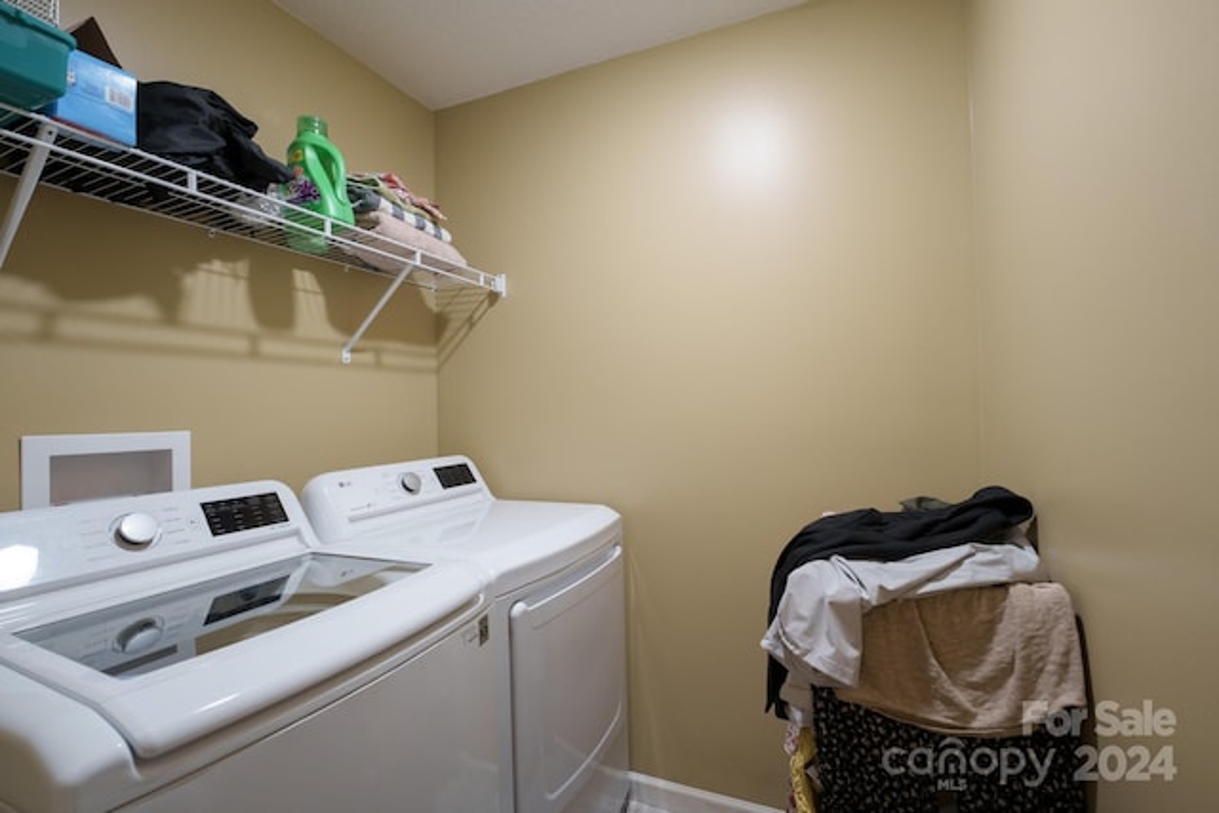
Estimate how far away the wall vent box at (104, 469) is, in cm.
119.5
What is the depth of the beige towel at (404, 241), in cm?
159.0
